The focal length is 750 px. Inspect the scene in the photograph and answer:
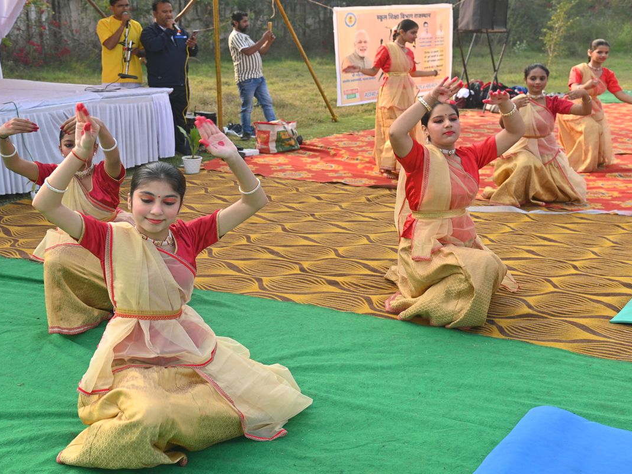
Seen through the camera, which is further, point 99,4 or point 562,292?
point 99,4

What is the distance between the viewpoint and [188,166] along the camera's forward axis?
6974mm

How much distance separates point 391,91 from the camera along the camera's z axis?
23.1ft

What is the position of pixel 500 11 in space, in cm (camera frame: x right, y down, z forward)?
(312, -380, 1266)

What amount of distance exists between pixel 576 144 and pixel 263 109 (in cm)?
363

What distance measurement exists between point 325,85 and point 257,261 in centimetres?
1073

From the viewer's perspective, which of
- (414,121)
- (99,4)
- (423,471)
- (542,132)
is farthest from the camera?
(99,4)

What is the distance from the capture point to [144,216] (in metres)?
2.32

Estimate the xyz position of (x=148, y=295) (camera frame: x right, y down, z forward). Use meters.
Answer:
(-0.52, 0.18, 2.33)

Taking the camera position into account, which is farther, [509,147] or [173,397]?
[509,147]

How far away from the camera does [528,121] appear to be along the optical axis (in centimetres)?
568

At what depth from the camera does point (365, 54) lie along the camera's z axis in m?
10.3

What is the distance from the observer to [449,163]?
353 cm

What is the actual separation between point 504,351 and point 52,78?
38.7 feet

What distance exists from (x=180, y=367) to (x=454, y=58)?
19.1 metres

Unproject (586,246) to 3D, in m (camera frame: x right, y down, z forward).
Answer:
(1.71, 0.06, 4.73)

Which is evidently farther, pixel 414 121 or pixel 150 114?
pixel 150 114

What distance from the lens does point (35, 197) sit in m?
2.23

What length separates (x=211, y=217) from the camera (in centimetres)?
249

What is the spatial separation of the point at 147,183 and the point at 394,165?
4.84m

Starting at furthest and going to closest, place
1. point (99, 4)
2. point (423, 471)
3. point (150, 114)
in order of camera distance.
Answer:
point (99, 4) > point (150, 114) > point (423, 471)

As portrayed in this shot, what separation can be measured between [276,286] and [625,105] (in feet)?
33.0

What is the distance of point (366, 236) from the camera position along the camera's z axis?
4982 millimetres
